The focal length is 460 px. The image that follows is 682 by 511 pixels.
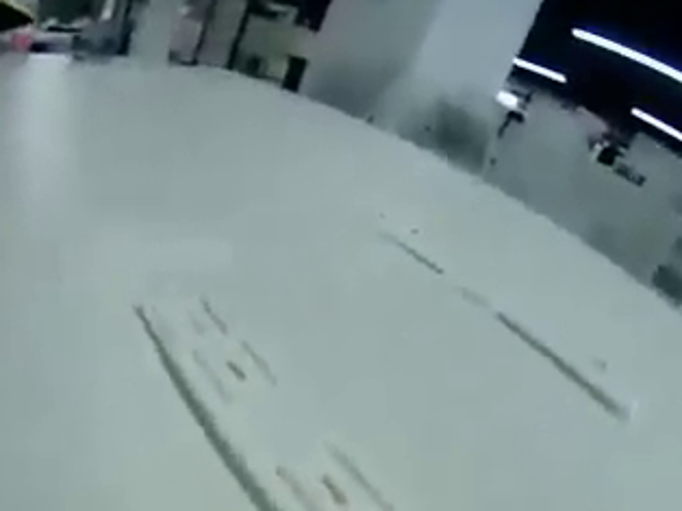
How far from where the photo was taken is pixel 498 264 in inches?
17.01

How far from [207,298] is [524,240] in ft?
1.575

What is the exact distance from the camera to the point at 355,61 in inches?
138.61

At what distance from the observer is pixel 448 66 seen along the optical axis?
3.243 metres

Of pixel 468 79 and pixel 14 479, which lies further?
pixel 468 79

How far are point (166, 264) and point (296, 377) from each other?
100 mm

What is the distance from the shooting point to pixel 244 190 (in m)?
0.377

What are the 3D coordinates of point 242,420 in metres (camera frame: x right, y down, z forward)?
(-0.035, 0.057, 0.151)

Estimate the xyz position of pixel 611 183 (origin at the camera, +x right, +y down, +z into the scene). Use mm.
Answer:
(628, -199, 943)

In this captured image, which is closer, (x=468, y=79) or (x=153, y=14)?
(x=468, y=79)

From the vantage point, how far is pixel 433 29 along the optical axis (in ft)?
9.890

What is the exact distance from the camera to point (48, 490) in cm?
9.8

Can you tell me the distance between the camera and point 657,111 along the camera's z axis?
4124 millimetres

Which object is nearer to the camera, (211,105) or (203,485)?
(203,485)

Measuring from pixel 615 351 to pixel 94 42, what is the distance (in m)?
1.544

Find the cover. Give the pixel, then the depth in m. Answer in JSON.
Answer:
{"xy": [240, 405], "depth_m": 0.158}

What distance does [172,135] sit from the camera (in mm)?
487

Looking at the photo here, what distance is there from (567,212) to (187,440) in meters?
1.070
